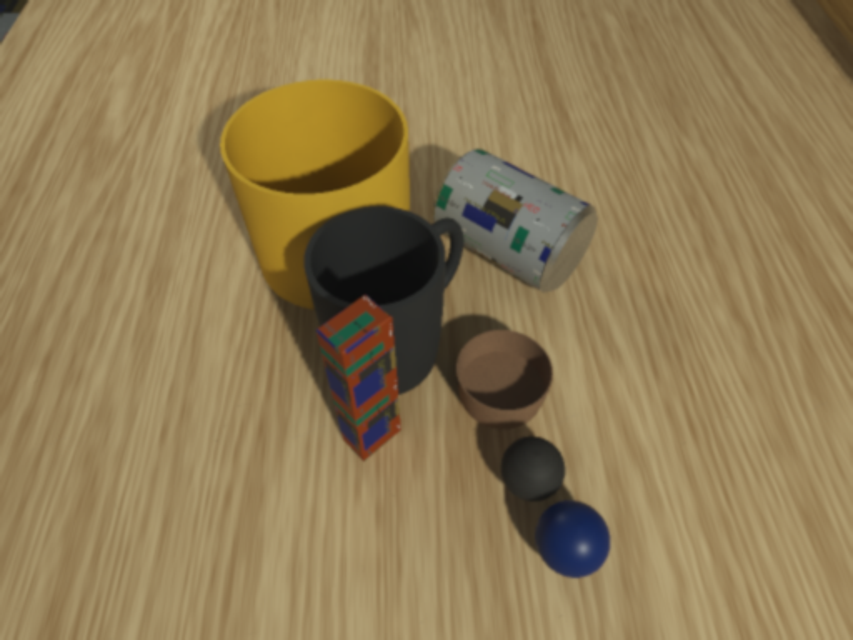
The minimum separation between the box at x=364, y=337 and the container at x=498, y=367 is 4 centimeters.
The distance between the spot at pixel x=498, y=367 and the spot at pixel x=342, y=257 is 13 centimeters.
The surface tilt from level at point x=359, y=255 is 89 deg.
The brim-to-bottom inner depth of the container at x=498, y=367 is 2 centimeters.
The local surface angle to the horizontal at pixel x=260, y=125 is 89 deg.
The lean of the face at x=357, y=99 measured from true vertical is 0 deg.
